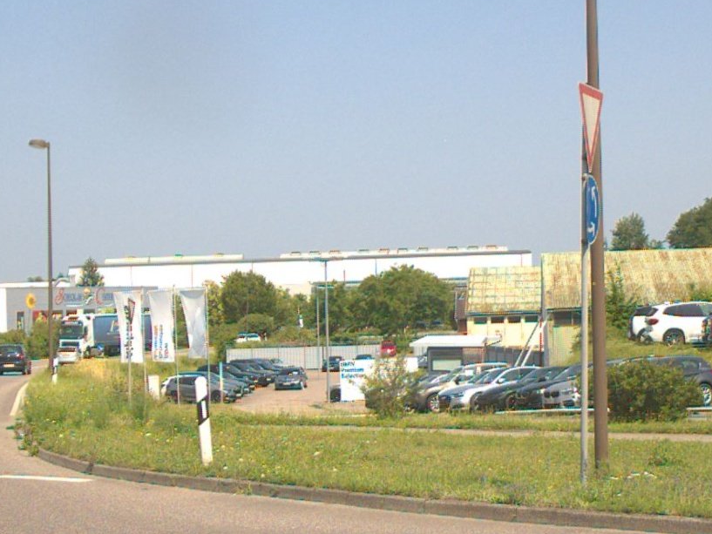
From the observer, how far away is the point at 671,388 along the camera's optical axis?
88.9 feet

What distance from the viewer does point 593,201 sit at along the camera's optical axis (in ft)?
41.0

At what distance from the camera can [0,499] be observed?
557 inches

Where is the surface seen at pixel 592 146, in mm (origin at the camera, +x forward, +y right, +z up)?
(12626, 2122, 1032)

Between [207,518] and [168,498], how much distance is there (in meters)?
1.62

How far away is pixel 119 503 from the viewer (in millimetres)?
13525

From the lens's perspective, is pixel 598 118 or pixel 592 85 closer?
pixel 592 85

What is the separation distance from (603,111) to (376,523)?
419cm

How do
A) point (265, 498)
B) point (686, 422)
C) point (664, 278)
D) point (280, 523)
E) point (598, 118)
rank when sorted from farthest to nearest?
1. point (664, 278)
2. point (686, 422)
3. point (598, 118)
4. point (265, 498)
5. point (280, 523)

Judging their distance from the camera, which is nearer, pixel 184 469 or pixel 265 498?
pixel 265 498

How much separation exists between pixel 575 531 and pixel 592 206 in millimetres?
3032

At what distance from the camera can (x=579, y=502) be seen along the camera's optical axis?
11.5 m

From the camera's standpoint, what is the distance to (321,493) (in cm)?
1354

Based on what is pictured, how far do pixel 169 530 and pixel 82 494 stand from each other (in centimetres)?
328

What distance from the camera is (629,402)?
27139mm

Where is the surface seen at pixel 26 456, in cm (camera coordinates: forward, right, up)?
(1997, -465, -256)

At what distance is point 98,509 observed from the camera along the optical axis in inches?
517

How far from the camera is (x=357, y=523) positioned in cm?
1173

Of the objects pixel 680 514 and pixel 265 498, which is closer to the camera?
pixel 680 514

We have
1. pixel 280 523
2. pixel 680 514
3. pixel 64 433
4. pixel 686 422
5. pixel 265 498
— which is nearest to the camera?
pixel 680 514

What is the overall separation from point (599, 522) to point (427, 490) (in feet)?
6.58

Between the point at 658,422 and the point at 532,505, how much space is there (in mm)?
15210

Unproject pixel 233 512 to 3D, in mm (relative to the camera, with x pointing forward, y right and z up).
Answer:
(12674, -1108, -2115)
